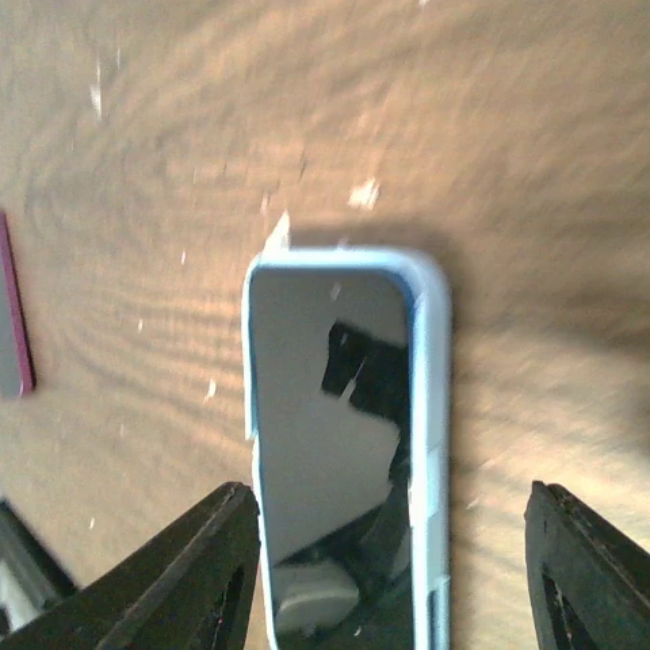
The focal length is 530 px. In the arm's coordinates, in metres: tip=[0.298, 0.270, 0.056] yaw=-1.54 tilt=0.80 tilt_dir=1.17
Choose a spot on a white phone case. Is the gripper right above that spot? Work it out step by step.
White phone case: pixel (415, 270)
Spot straight below the gripper: (515, 450)
Offset right in the picture ≈ -0.022 m
Offset up in the picture ≈ 0.043 m
Picture right, in the arm's axes = (cos(yaw), sin(yaw)) = (cos(-1.54), sin(-1.54)) = (0.031, -1.000)
Picture up, in the arm's axes = (-sin(yaw), cos(yaw)) = (1.000, 0.031)
Move = offset right · picture right + offset up · picture up = -0.022 · (0.031, -1.000) + 0.043 · (1.000, 0.031) = (0.042, 0.023) m
Goal = tip + move = (0.298, 0.270) + (0.042, 0.023) = (0.340, 0.293) m
Length of the move = √(0.042² + 0.023²) = 0.048 m
Lined up (within 0.02 m)? 0.048 ≥ 0.02, so no
